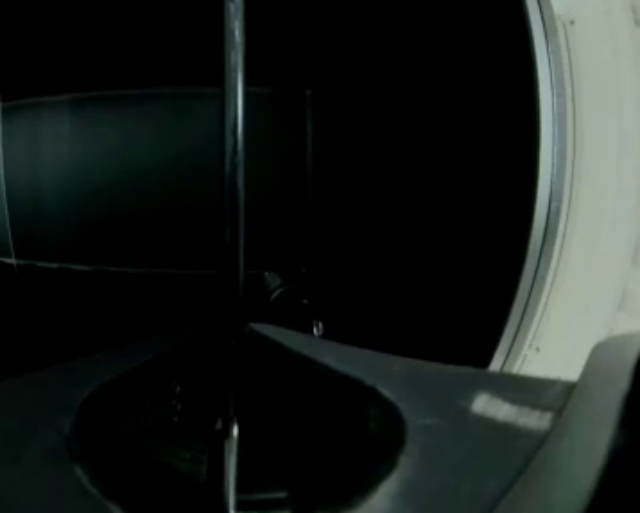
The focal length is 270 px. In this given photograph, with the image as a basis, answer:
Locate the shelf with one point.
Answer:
[233,90]

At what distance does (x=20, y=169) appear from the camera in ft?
0.72

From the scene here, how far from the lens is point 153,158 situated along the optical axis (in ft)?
0.96

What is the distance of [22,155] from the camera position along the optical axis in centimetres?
21.5

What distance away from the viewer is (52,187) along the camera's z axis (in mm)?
251

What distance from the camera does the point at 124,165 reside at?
281mm
